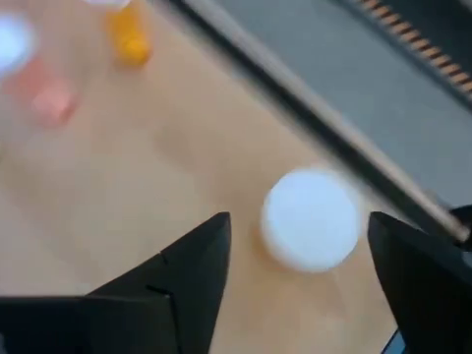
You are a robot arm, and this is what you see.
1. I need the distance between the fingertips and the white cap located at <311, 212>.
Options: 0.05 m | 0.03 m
0.03 m
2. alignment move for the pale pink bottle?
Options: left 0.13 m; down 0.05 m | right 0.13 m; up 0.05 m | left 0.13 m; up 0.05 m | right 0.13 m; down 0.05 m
left 0.13 m; up 0.05 m
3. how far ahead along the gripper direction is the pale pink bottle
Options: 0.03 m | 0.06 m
0.06 m
